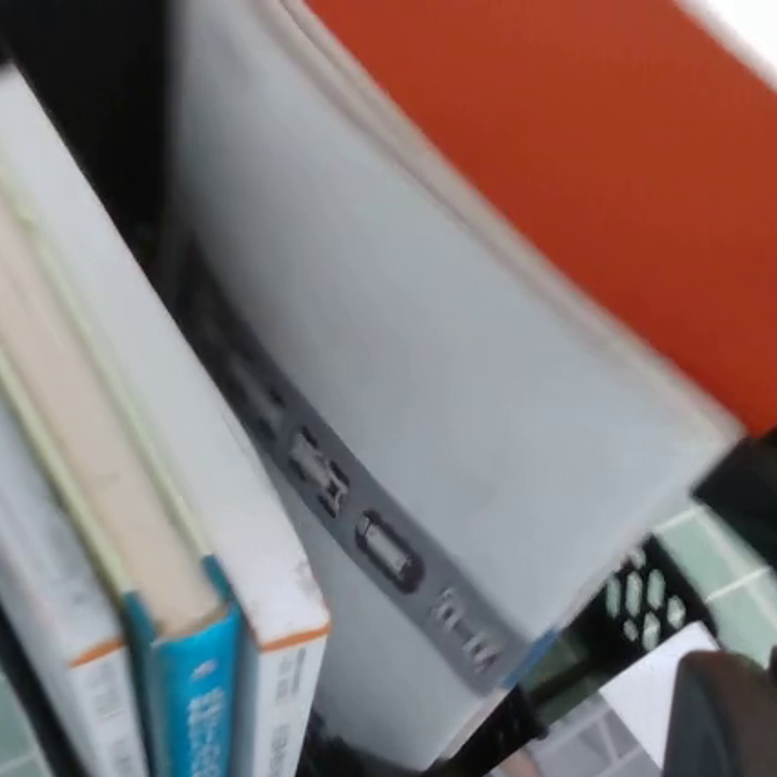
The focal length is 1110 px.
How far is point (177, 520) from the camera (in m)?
0.27
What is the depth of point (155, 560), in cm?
26.2
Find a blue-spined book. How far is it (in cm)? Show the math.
Position in the image: (185, 673)
Edges: (145, 718), (232, 704)
Apparent size = √((232 − 145)² + (718 − 704)²) = 88 px
Actual size ≈ 2.3 cm
Distance from the camera = focal length × actual size / apparent size = 1110 × 2.3 / 88 = 29.0 cm
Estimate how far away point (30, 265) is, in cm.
30.0
